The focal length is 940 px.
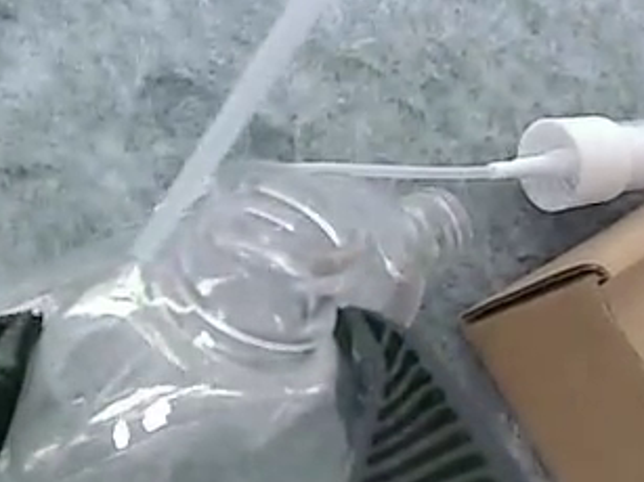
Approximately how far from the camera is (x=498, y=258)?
24.6 cm

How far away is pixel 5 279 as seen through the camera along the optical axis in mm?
194

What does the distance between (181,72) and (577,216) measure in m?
0.112

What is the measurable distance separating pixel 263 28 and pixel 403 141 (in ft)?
0.147

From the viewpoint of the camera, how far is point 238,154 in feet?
0.722

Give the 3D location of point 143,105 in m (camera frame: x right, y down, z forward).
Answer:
(-0.041, -0.031, 0.216)

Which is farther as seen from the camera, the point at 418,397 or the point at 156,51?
the point at 156,51

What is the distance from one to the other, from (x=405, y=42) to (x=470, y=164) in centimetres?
3.6

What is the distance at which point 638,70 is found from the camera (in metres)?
0.272

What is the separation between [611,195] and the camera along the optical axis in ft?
0.813

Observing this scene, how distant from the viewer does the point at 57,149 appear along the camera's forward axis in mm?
206

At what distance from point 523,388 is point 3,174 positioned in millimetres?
126

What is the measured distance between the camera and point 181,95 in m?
0.219

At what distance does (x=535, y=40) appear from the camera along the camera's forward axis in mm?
261

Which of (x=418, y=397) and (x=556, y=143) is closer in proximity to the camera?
(x=418, y=397)

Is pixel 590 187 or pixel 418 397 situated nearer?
pixel 418 397

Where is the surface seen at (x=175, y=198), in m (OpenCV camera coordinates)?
(-0.033, -0.010, 0.212)

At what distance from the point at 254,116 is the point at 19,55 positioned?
0.057 meters

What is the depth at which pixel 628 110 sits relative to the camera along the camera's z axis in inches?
10.52

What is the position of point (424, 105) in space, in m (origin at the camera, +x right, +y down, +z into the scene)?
(0.026, -0.034, 0.242)

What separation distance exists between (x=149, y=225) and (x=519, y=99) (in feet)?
0.349
